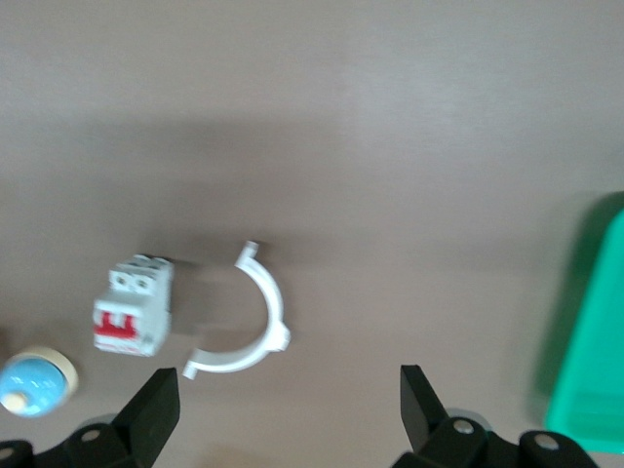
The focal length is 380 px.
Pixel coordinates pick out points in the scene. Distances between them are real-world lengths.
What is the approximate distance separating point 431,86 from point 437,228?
121 mm

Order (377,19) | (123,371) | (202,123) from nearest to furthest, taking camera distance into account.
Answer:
(377,19)
(202,123)
(123,371)

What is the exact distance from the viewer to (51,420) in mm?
408

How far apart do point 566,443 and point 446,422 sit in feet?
0.096

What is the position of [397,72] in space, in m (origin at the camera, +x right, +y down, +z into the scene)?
(0.067, -0.131, 0.302)

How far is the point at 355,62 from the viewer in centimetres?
30.0

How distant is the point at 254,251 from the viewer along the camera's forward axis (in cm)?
34.4

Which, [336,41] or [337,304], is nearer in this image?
[336,41]

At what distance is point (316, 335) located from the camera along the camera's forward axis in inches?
14.73

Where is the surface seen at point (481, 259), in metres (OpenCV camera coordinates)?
(0.155, 0.023, 0.349)

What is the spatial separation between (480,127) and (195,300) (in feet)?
0.985

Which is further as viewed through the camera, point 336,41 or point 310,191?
point 310,191

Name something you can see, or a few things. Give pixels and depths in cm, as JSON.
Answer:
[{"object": "breaker", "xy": [133, 304], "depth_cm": 30.0}]

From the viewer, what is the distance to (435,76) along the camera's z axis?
30.2 centimetres

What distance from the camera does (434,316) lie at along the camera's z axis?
367 mm

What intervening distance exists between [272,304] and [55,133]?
0.777 feet

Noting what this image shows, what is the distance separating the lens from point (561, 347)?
37.6 cm

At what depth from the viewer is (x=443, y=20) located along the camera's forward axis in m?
0.290
